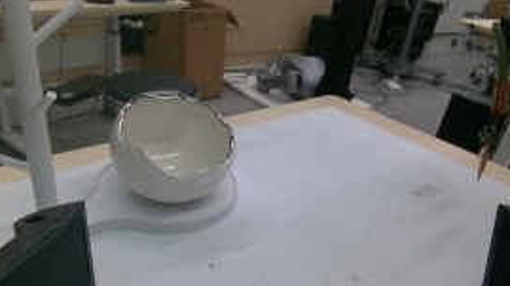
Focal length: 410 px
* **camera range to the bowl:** 500 mm
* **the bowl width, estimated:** 131 mm
